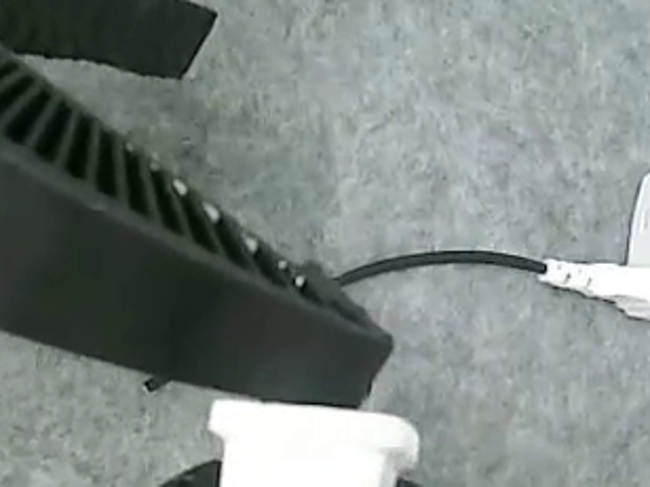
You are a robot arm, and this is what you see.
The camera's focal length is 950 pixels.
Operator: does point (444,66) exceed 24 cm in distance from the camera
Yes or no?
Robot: yes
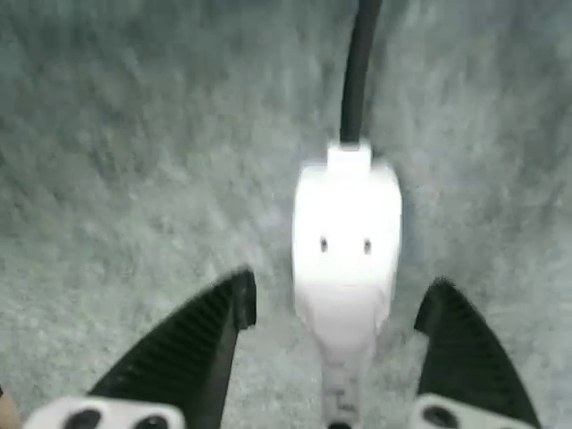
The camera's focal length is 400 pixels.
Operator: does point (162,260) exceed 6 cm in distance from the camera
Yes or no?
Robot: yes
